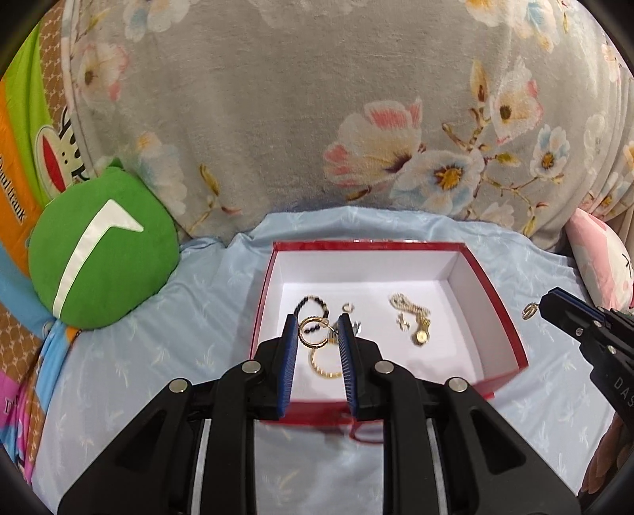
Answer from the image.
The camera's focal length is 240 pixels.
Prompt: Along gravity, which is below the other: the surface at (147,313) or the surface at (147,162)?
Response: The surface at (147,313).

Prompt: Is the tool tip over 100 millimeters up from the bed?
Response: Yes.

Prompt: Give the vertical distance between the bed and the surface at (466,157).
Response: 197 millimeters.

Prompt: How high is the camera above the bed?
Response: 304 millimeters.

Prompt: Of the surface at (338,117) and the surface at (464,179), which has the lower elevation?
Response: The surface at (464,179).

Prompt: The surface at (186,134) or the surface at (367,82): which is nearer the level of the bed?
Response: The surface at (186,134).

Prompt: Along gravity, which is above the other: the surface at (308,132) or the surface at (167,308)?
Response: The surface at (308,132).

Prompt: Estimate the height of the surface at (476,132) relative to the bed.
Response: 255 millimeters.

